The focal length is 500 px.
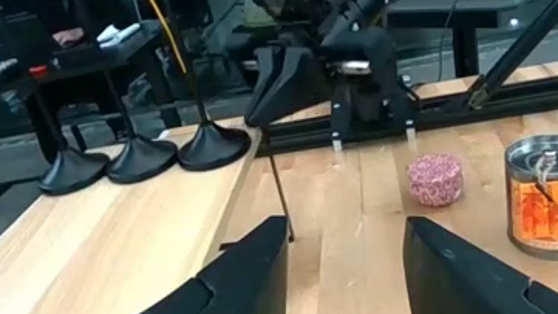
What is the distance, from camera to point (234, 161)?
0.438 meters

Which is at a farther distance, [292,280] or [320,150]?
[320,150]

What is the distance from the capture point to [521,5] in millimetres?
999

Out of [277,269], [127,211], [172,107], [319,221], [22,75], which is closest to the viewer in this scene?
[277,269]

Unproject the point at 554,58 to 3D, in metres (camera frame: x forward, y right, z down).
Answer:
(2.984, 1.691, -0.608)

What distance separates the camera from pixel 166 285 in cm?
31.0

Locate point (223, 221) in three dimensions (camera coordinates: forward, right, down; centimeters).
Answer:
(36.8, -4.0, 4.7)

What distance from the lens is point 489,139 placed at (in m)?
0.660

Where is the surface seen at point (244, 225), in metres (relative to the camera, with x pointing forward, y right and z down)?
(0.619, -0.041, 0.083)

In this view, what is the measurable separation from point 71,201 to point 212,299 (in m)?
0.409

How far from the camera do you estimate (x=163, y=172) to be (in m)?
0.451

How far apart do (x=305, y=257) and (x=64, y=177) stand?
0.252m

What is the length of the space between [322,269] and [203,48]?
131.39 inches

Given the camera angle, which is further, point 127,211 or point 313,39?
point 313,39

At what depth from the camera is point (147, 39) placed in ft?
7.341

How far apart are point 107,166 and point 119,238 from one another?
0.413 ft

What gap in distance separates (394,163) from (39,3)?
229.3cm

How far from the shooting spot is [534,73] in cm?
80.9

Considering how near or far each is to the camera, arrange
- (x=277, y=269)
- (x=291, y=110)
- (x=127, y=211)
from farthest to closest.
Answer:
(x=291, y=110) → (x=127, y=211) → (x=277, y=269)

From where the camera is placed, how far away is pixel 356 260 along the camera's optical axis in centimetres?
51.2

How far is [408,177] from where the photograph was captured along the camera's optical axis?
1.862ft

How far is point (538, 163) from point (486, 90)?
290 millimetres

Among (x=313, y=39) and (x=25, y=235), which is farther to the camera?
(x=313, y=39)
